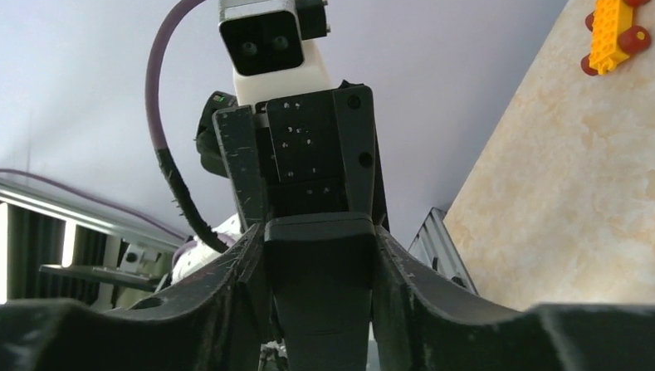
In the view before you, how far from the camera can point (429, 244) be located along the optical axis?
718 mm

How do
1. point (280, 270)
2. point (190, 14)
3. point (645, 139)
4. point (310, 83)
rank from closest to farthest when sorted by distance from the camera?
point (280, 270) → point (310, 83) → point (645, 139) → point (190, 14)

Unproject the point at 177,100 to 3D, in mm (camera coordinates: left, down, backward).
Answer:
(289, -163, -690)

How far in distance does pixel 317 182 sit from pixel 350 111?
44 mm

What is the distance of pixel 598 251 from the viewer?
13.76 inches

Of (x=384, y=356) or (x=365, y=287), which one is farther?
(x=365, y=287)

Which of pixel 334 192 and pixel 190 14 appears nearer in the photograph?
pixel 334 192

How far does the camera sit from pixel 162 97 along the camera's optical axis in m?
0.688

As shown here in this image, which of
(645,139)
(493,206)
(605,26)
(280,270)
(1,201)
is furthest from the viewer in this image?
(1,201)

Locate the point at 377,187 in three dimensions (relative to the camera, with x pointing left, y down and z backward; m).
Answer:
(-0.029, 0.001, -0.212)

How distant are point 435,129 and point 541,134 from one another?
21.8 centimetres

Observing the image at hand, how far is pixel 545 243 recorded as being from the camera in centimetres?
42.2

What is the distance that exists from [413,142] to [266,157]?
21.20 inches

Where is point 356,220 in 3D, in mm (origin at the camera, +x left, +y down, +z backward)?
(-10, 12, -127)

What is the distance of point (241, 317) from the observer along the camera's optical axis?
0.262ft

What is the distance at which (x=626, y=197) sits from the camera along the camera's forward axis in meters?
0.339

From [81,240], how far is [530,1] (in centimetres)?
102.5

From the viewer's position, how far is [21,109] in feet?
2.333

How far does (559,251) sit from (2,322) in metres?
0.469

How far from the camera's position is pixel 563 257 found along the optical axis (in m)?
0.389

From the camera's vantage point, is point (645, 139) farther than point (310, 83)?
Yes

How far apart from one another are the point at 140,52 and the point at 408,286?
0.723 m

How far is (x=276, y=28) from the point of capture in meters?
0.189
